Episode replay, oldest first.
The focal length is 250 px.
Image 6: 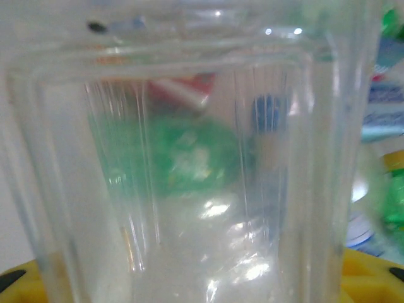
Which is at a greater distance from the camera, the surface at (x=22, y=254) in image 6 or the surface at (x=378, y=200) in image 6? surface at (x=378, y=200) in image 6
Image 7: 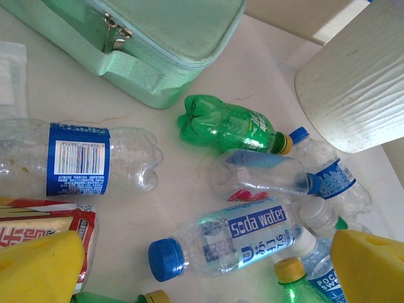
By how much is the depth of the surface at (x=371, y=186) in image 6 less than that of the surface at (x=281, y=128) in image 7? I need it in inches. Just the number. 6.2
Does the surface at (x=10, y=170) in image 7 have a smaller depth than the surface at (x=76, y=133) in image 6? yep
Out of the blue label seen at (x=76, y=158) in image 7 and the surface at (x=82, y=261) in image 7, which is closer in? surface at (x=82, y=261) in image 7
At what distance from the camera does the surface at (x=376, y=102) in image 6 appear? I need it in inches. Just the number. 8.8
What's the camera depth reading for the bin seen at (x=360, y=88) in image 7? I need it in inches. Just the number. 15.7
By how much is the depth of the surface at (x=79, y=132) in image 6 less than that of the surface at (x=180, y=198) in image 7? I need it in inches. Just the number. 2.4
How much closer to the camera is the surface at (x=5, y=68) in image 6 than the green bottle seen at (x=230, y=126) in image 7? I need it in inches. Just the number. 3.1
